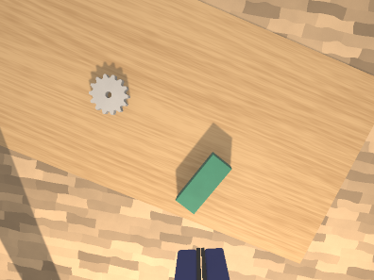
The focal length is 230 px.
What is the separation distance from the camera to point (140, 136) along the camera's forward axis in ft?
0.976

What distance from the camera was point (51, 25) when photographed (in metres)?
0.295

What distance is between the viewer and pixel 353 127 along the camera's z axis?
0.272 metres

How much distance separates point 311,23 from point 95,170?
32.4 centimetres

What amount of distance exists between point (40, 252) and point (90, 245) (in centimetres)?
7.5

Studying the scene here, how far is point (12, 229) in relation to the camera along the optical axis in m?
0.327

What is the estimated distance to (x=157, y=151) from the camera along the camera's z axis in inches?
11.70

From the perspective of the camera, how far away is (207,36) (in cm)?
27.9

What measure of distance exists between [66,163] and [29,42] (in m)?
0.154

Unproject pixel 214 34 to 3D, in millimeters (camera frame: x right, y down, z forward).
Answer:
(34, -125, 278)

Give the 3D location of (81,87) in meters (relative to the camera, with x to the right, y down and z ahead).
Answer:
(-0.131, -0.065, 0.299)

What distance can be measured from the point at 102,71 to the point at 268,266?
34.0 centimetres

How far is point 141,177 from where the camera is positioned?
0.991 feet

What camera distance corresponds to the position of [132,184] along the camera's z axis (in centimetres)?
30.4

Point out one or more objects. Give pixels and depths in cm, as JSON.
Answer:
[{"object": "block", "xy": [203, 183], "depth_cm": 27.5}, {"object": "gear", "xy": [103, 92], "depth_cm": 28.9}]
